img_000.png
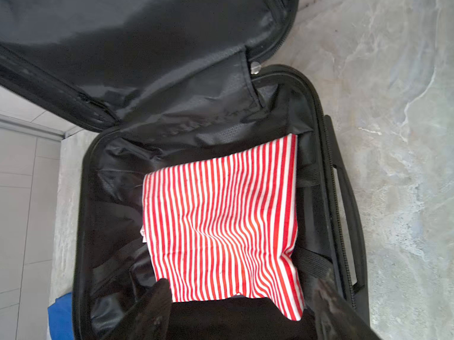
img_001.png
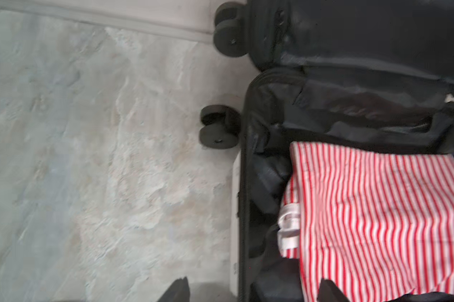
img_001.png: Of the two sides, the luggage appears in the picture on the right.
